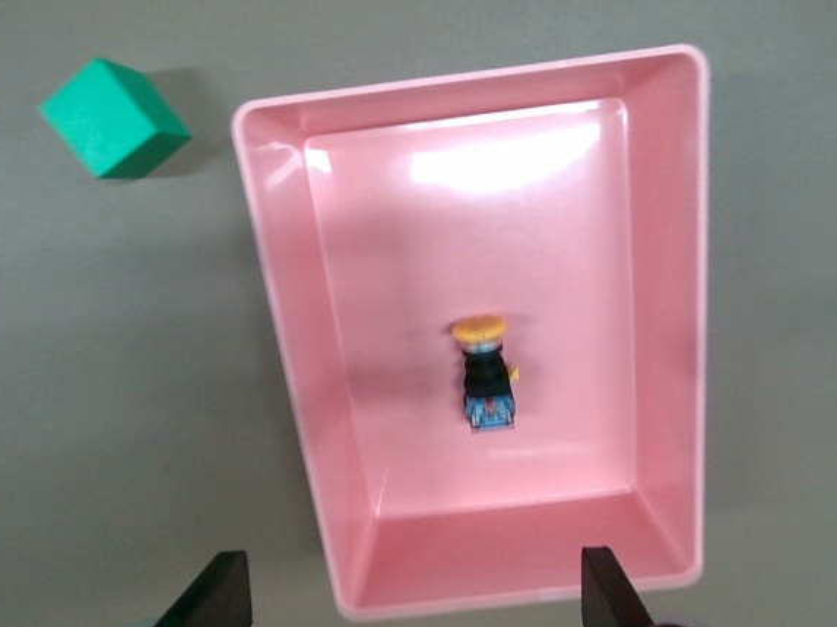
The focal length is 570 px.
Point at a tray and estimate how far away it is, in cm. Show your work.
Pixel: (669, 293)
Endpoints: (284, 366), (705, 312)
Span in the image = √((705 − 284)² + (366 − 312)²) = 424 px
Physical span ≈ 23.8 cm
Depth = focal length × physical span ÷ span in the image = 570 × 23.8 ÷ 424 = 32.0 cm
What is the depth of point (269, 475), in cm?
45.1
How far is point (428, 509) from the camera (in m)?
0.461
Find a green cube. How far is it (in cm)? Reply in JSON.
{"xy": [116, 119], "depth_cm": 32.6}
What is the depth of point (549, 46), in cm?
35.9
